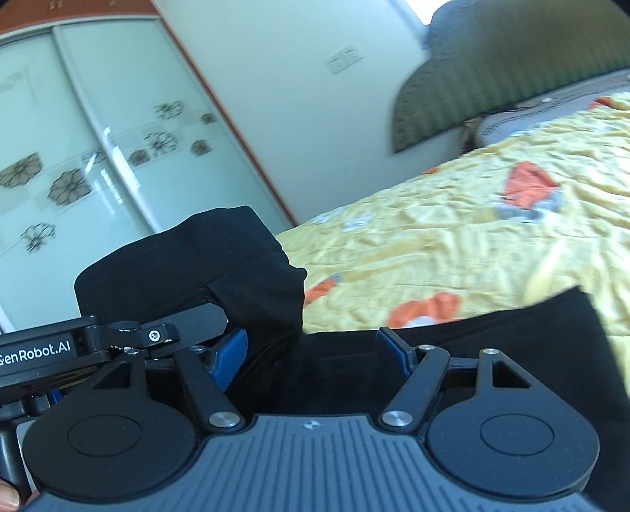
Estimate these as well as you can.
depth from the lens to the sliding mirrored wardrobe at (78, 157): 83.7 cm
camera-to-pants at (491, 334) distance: 19.0 cm
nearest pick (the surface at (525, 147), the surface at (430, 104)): the surface at (525, 147)
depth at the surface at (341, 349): 28.0 cm
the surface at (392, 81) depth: 116.3 cm
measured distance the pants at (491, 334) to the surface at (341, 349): 14.3 cm
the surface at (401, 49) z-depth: 106.0 cm
